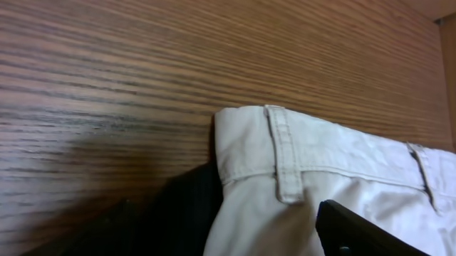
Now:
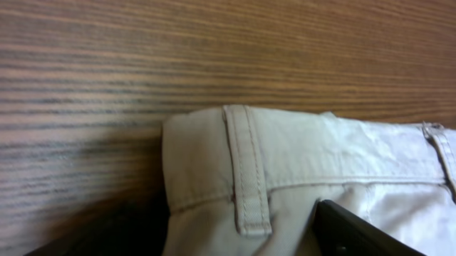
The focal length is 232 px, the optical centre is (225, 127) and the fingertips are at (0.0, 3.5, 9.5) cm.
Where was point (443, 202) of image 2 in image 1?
[423, 202]
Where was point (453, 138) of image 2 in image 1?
[431, 154]
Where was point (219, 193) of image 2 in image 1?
[264, 169]
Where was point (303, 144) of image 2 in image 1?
[323, 141]
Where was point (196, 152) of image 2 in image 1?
[246, 137]
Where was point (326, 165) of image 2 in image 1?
[340, 160]
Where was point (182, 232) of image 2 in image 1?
[236, 197]
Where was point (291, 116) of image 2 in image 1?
[313, 120]
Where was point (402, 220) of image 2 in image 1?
[394, 211]
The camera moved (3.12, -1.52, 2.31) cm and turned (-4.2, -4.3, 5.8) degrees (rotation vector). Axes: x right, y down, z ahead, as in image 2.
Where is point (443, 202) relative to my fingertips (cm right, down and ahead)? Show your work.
In image 1: (423, 202)
Lens distortion: small
Without the rotation = (423, 202) rotated by (4.2, 4.3, -5.8) degrees = (457, 166)
Parallax in y = 166 - 202 = -36 px
Pixels from centre = 166 - 127 = 39 px
Depth = (focal length * move down - pixels from centre * move ahead) / parallax = (232 * (-1.52) - 39 * 2.31) / (-36) = (-352.64 - 90.09) / (-36) = -442.73 / (-36) = 12.3 cm
Right of the camera = (x - centre x) * depth / focal length = (443 - 225) * 12.3 / 232 = 11.6 cm
Down from the camera = (y - centre y) * depth / focal length = (202 - 127) * 12.3 / 232 = 4.0 cm
From the fingertips = (right, down, depth) - fingertips = (11.6, 4.0, 12.3) - (0.0, 3.5, 9.5) = (11.6, 0.5, 2.8) cm
Between the fingers? no
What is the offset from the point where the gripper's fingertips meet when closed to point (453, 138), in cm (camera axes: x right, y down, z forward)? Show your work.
In image 1: (431, 154)
Lens distortion: small
Without the rotation = (431, 154) rotated by (4.2, 4.3, -5.8) degrees = (465, 115)
Parallax in y = 115 - 138 = -23 px
Pixels from centre = 115 - 127 = -12 px
Depth = (focal length * move down - pixels from centre * move ahead) / parallax = (232 * (-1.52) - (-12) * 2.31) / (-23) = (-352.64 - (-27.72)) / (-23) = -324.92 / (-23) = 14.1 cm
Right of the camera = (x - centre x) * depth / focal length = (453 - 225) * 14.1 / 232 = 13.9 cm
Down from the camera = (y - centre y) * depth / focal length = (138 - 127) * 14.1 / 232 = 0.7 cm
From the fingertips = (right, down, depth) - fingertips = (13.9, 0.7, 14.1) - (0.0, 3.5, 9.5) = (13.9, -2.8, 4.6) cm
Between the fingers? no
